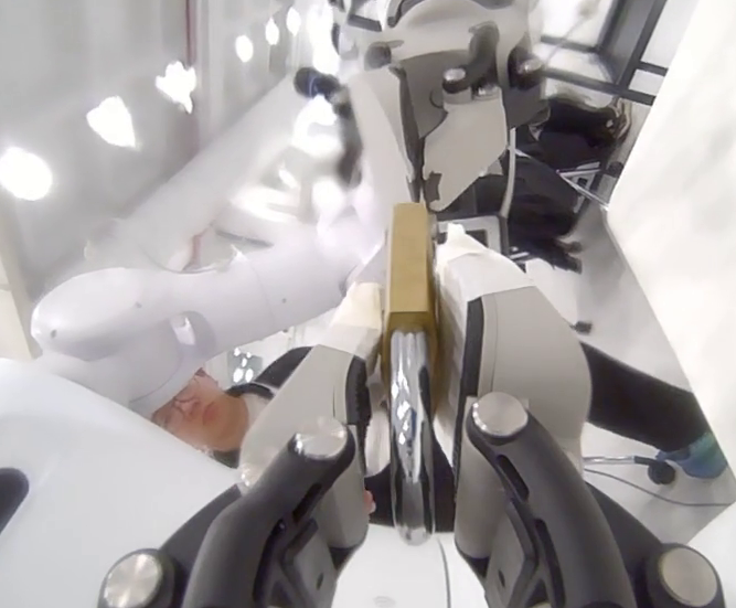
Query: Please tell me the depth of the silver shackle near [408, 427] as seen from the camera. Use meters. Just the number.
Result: 0.10
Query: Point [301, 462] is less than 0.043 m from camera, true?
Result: No.
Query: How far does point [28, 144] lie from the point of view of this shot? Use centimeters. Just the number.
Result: 414
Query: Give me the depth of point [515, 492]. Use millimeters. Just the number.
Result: 79
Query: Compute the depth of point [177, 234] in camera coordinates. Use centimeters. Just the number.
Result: 513
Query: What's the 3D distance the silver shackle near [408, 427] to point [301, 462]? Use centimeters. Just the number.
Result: 3
